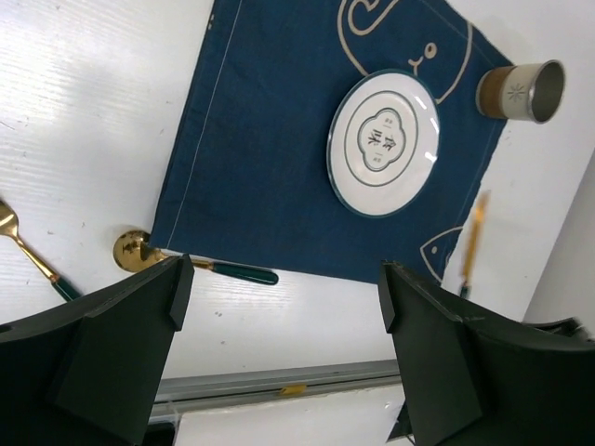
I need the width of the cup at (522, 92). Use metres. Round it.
~0.07 m
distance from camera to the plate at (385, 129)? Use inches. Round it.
~18 in
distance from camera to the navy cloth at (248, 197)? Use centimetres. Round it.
~39 cm
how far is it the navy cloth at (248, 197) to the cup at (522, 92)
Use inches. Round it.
~15 in
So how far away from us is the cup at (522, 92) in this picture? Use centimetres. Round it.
~46 cm
